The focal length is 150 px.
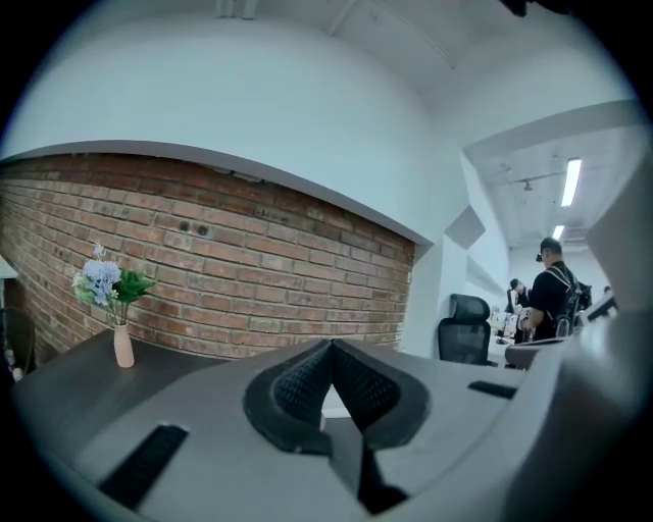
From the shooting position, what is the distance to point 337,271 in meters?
0.66

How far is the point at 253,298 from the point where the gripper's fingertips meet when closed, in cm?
49.1

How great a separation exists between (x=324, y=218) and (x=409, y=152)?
0.66 m

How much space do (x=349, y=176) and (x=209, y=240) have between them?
0.55 m

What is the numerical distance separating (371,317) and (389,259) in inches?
12.52

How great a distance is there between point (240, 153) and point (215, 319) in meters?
0.55

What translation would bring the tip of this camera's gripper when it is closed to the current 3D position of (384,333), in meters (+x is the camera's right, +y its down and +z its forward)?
(0.297, 0.344, 0.663)

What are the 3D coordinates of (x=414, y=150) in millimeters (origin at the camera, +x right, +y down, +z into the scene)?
(524, -677, 744)

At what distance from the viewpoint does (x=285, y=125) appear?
42.1cm

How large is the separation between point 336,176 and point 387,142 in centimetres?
42.5

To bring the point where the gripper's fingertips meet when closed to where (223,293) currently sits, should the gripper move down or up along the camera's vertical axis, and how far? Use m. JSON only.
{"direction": "down", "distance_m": 0.055}

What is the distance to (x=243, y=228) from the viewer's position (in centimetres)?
49.8

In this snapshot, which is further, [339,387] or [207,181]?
[207,181]

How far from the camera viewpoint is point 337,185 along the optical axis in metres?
0.50

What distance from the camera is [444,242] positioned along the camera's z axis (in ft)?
2.41

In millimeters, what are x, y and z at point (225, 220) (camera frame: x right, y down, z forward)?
(-357, -143, 471)

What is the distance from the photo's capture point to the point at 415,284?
0.84 metres

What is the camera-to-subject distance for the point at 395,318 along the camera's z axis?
2.664 ft

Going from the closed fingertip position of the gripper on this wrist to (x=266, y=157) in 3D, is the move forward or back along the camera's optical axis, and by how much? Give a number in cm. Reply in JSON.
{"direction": "forward", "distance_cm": 29.1}

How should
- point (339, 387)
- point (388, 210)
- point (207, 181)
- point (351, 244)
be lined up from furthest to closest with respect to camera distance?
point (351, 244) → point (388, 210) → point (207, 181) → point (339, 387)

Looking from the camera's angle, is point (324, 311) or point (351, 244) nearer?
point (324, 311)

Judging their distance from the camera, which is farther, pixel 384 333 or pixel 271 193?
pixel 384 333

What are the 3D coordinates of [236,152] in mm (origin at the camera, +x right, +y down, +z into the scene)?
(-274, -325, 361)

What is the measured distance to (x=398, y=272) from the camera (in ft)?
2.71

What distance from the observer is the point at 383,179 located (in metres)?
0.60

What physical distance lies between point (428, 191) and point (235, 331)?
46.24 inches

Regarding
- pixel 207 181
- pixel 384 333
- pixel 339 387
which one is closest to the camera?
pixel 339 387
